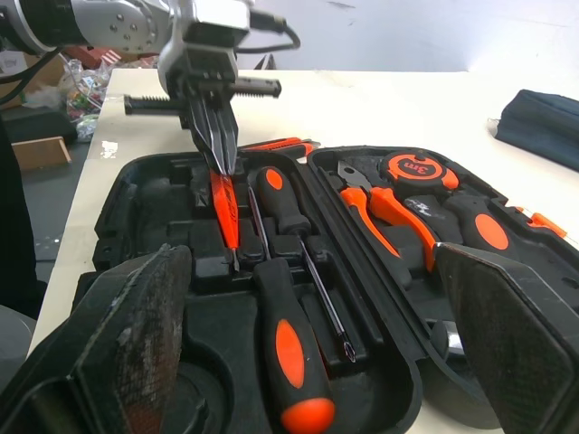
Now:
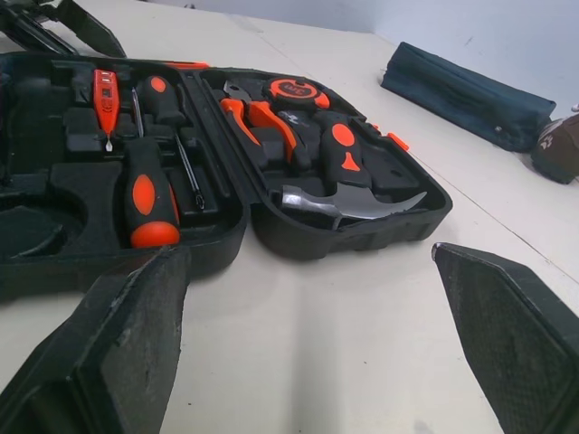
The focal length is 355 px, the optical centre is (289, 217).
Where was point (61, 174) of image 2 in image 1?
[197, 321]
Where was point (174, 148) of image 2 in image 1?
[303, 265]
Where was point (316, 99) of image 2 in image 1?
[443, 179]
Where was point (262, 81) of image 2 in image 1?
[376, 158]
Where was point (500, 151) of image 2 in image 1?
out of view
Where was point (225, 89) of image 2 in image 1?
[340, 174]
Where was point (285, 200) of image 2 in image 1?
[451, 346]
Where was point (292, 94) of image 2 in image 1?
[415, 175]
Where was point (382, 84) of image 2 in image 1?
[496, 136]
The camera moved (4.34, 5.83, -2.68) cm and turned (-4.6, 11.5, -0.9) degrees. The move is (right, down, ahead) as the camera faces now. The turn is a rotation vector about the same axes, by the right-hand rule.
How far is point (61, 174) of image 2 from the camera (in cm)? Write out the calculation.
Same point in image 1: (197, 321)
Lens distortion: small
Without the rotation = (197, 321) rotated by (4.6, -11.5, 0.9) degrees = (117, 295)
Parallax in y = 295 - 174 = 121 px
Pixels from centre = 295 - 217 = 78 px
Depth = (focal length * move down - pixels from centre * move ahead) / parallax = (355 * 5.83 - 78 * (-2.68)) / 121 = (2069.65 - (-209.04)) / 121 = 2278.69 / 121 = 18.8 cm
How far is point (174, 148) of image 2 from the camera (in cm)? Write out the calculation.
Same point in image 1: (303, 265)
Lens distortion: small
Without the rotation = (303, 265) rotated by (4.6, -11.5, 0.9) degrees = (231, 236)
Parallax in y = 236 - 148 = 88 px
Pixels from centre = 236 - 217 = 19 px
Depth = (focal length * move down - pixels from centre * move ahead) / parallax = (355 * 5.83 - 19 * (-2.68)) / 88 = (2069.65 - (-50.92)) / 88 = 2120.57 / 88 = 24.1 cm
